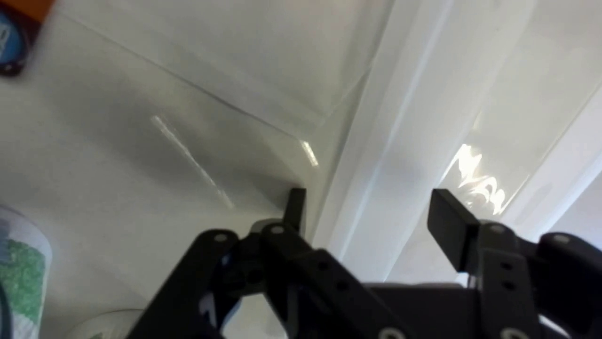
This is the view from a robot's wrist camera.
From where the camera stands, is pixel (493,238) or pixel (531,166) closer?
[1] pixel (531,166)
[2] pixel (493,238)
[2] pixel (493,238)

Measure how far pixel (229,223) and pixel (531,166) are from each other.
[1] 0.173 m
[2] 0.100 m
[3] 0.299 m
[1] 0.173 m

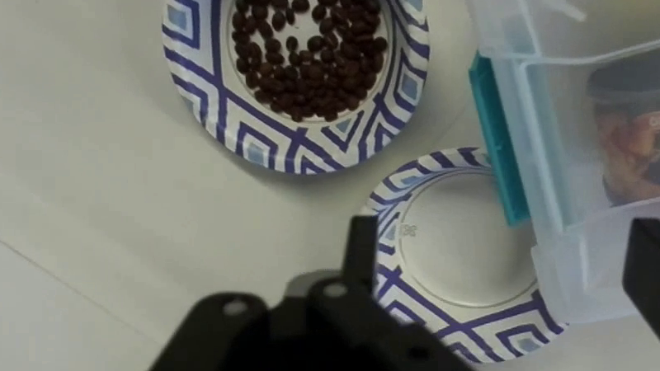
From where the camera stands, is pixel (292,224) or the teal clip located at (498,138) closer?
[1] the teal clip located at (498,138)
[2] pixel (292,224)
[1] the teal clip located at (498,138)

Measure how far the empty patterned bowl located at (468,241) and pixel (379,184) are from each other.
[1] 0.147 m
[2] 0.265 m
[3] 0.081 m
[4] 0.045 m
[3] 0.081 m

